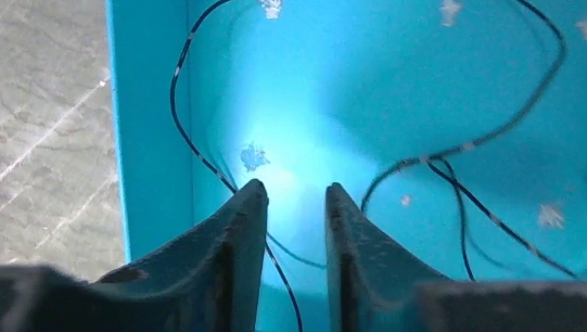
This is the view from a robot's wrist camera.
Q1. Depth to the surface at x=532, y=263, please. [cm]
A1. About 19.0 cm

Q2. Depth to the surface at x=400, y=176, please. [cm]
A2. About 19.1 cm

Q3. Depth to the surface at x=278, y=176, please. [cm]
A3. About 20.2 cm

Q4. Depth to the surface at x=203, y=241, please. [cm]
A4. About 9.5 cm

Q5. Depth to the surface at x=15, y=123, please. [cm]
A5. About 22.5 cm

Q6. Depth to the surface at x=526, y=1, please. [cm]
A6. About 15.9 cm

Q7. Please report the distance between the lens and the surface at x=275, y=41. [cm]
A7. About 18.4 cm

